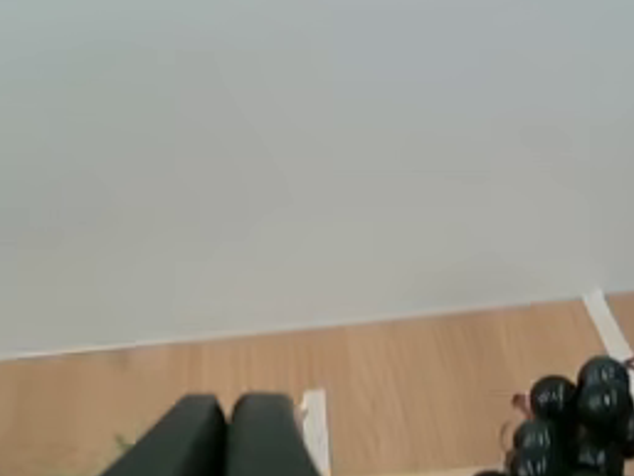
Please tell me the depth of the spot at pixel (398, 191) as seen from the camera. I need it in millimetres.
Maybe 517 millimetres.
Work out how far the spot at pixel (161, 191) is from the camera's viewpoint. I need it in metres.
Somewhere near 0.514 metres.
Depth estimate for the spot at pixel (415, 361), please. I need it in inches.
It's 20.6 inches away.
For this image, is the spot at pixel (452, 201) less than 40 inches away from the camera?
Yes
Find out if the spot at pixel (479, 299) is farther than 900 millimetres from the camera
No
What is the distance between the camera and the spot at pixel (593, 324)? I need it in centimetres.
About 53.1 centimetres.
